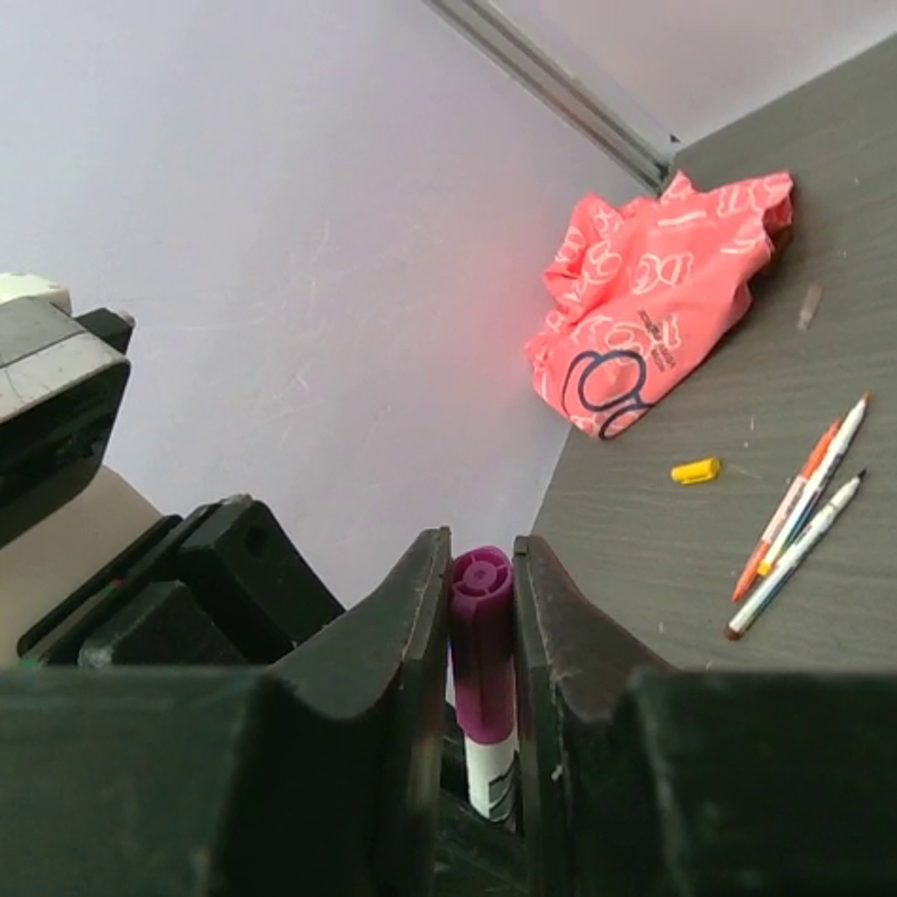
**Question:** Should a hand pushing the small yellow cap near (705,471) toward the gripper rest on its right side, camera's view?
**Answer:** yes

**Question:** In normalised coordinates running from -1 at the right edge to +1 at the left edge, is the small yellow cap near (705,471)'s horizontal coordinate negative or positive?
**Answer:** negative

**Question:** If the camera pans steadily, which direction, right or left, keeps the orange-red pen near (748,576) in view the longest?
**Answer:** right

